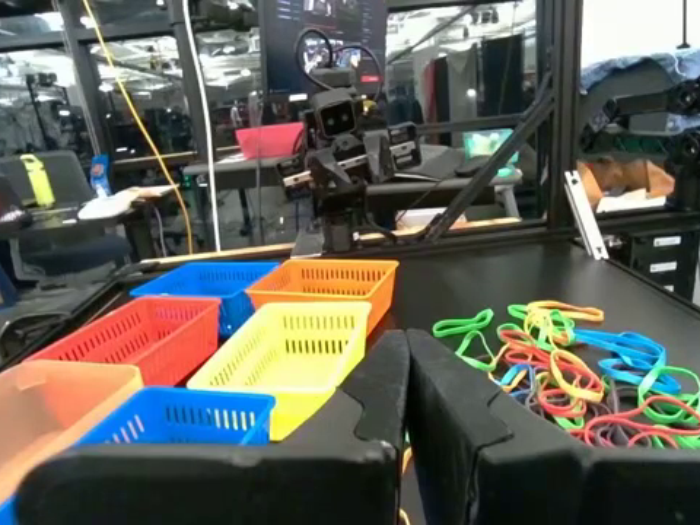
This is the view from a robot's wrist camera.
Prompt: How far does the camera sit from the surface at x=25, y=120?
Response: 345.0 cm

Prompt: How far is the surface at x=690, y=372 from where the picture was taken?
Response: 36.6 cm

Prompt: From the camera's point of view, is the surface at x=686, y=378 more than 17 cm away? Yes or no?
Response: yes

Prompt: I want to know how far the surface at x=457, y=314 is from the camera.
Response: 53.8 cm

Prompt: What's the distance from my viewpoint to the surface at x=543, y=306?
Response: 52.4 cm

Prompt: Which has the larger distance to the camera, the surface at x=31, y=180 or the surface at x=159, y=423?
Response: the surface at x=31, y=180

